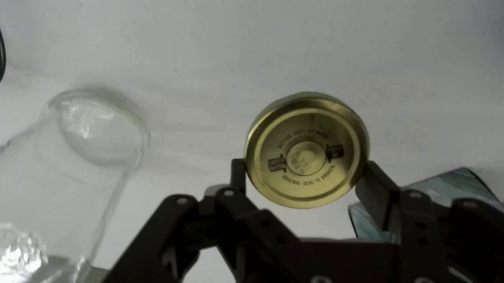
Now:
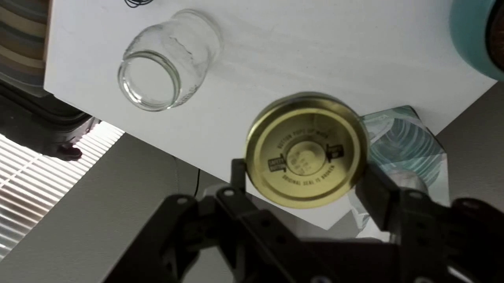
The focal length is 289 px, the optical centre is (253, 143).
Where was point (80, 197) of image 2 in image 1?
out of view
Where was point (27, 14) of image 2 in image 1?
out of view
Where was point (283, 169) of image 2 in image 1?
moved
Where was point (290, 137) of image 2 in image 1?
moved
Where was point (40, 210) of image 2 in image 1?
out of view
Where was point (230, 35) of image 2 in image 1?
[151, 113]
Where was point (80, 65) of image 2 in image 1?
out of view
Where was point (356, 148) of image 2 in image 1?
moved
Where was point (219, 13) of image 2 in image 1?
[122, 83]
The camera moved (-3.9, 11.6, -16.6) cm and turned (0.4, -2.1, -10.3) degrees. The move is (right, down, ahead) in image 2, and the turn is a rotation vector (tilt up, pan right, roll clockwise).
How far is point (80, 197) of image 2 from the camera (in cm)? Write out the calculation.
In image 1: out of view, so can't triangulate
Depth by eye: about 82.6 cm
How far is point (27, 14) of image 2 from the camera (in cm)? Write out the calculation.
In image 1: out of view, so can't triangulate
Depth by eye: about 48.6 cm
